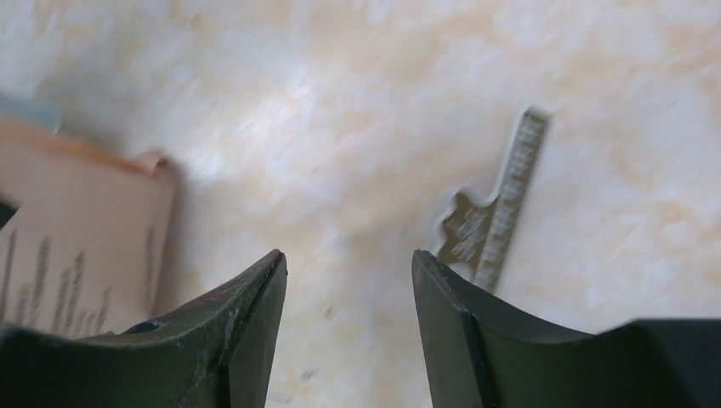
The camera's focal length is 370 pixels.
### Tell me how far into the scene point <173, 140> sits, measured from the camera. I need it in centimetres.
around 23.0 cm

### Check whether the distance from the camera to point <335, 230> is below 30 cm.
yes

### Work out how far point <185, 279> is from the camera's viewpoint. I need it in centimetres.
around 22.6 cm

### From where the camera sits, does point <88, 206> lie nearer than point <319, 115>?
yes

### What's the as-the-crow-flies distance from point <160, 286> to point <173, 140>? I need it in centimetres.
around 9.1 cm

### I'd like the distance from the camera to point <160, 286>. I need it in centimetres.
around 22.8 cm

### Depth to point <325, 152>, please. I need it in centimetres.
around 21.7 cm

